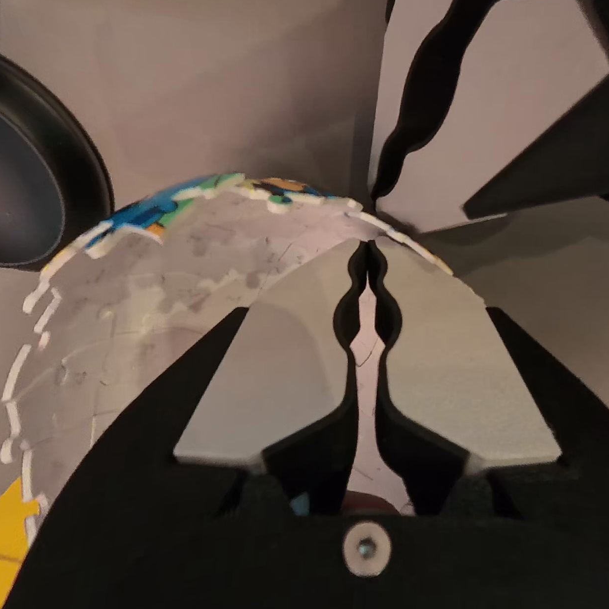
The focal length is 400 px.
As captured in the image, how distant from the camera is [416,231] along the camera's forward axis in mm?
110

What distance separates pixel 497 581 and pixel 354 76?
0.133 meters

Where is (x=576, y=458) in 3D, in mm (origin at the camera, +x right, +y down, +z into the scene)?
(43, 24, 59)

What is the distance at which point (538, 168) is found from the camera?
0.190 feet

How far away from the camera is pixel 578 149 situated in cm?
5.1

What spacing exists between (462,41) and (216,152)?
9.7cm

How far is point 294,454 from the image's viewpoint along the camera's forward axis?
69 mm

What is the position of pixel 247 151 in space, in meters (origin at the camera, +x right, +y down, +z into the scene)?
(-0.019, -0.057, 0.147)

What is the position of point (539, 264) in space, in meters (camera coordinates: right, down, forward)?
(0.099, -0.017, 0.151)

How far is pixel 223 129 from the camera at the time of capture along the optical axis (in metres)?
0.144

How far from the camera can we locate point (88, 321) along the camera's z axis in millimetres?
118

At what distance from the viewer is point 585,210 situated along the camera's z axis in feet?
0.438

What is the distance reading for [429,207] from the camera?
92mm

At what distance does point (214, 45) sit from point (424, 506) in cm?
21.4

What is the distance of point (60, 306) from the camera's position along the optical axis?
107 millimetres

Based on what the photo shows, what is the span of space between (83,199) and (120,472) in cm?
12.7
